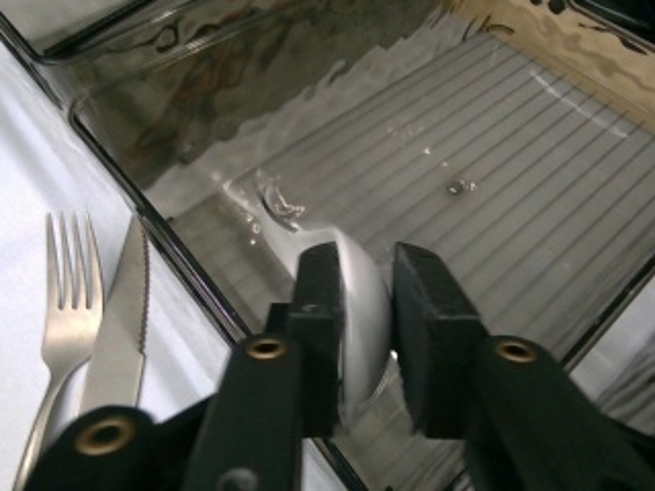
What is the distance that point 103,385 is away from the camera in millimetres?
168

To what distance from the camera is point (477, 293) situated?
7.52 inches

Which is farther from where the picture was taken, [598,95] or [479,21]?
[479,21]

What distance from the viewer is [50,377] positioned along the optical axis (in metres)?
0.171

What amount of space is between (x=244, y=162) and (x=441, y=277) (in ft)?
0.536

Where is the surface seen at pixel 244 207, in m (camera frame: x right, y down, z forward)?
(-0.040, -0.018, 0.213)

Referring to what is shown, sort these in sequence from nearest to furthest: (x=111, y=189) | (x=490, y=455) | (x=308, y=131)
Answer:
1. (x=490, y=455)
2. (x=111, y=189)
3. (x=308, y=131)

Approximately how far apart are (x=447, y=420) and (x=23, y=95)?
289 mm

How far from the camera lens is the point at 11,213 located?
0.210 m

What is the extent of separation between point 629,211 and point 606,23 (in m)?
0.108

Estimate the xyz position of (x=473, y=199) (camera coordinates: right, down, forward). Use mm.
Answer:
(71, -22, 217)

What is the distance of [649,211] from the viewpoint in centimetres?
21.4

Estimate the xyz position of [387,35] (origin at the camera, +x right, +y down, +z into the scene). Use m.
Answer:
(0.033, -0.115, 0.243)

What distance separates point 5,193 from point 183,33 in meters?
0.126

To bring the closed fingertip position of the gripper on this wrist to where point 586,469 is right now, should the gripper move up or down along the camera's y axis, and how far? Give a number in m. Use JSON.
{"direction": "down", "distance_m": 0.017}

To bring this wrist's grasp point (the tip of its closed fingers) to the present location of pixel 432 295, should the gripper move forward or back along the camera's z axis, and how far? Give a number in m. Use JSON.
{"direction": "back", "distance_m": 0.036}

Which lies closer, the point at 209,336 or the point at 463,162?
the point at 209,336

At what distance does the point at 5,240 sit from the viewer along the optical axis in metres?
0.203

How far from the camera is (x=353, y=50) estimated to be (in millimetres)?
236

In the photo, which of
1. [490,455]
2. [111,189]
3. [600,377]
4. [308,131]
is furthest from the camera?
[308,131]

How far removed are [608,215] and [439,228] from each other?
8.3 cm

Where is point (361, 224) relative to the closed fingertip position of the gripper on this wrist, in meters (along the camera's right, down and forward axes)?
(0.009, -0.017, 0.096)

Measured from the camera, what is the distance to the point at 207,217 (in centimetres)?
20.9

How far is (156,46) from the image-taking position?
0.553 ft

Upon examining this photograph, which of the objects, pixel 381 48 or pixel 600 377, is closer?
pixel 600 377

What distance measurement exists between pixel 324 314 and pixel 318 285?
0.010m

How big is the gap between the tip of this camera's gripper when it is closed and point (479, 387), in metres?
0.053
